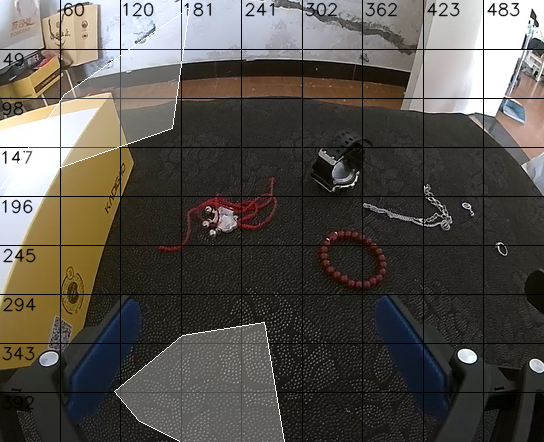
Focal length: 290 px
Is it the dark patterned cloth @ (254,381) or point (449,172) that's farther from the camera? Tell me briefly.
Point (449,172), by depth.

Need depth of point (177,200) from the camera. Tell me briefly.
Somewhere near 313 mm.

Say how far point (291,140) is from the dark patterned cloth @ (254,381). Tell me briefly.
Looks like 304 mm.

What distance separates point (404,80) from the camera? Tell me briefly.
1509 mm.

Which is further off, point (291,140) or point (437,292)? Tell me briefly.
point (291,140)

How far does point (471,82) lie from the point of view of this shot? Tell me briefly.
Somewhere near 1179 mm.

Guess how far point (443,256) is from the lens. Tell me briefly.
Point (443,256) sits about 279 mm away.

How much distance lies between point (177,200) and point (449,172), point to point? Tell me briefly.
Straight line: 377 mm.

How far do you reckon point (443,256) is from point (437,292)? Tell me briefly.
About 49 mm apart.

